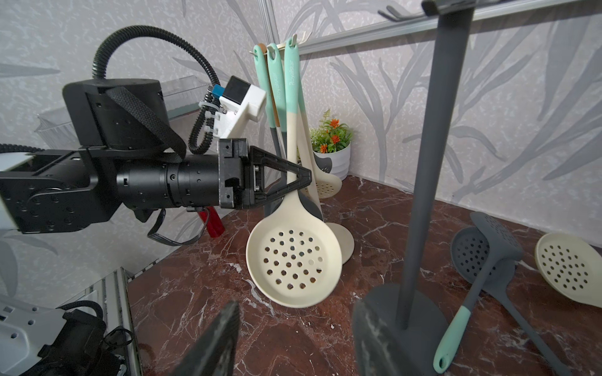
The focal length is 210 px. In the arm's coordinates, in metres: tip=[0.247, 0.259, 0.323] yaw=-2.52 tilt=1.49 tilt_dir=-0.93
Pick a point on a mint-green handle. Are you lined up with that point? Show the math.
Mint-green handle: at (274, 61)
Spot straight below the gripper: below the image
Error right in the image ≈ -0.010 m
Error up in the image ≈ 0.278 m
Image right, in the arm's axes = (cos(yaw), sin(yaw)) = (cos(-2.52), sin(-2.52)) = (-0.813, -0.582)
Image up, in the arm's axes = (-sin(yaw), cos(yaw)) = (0.582, -0.813)
Move = error right · image right + error up · image up = -0.010 · (-0.813, -0.582) + 0.278 · (0.582, -0.813) = (0.170, -0.220) m
Target = tip + move = (0.247, 0.259) + (0.170, -0.220) = (0.417, 0.039) m
Distance to move = √(0.170² + (-0.220)²) = 0.278 m
Lined up (within 0.02 m)? 0.278 ≥ 0.02, so no
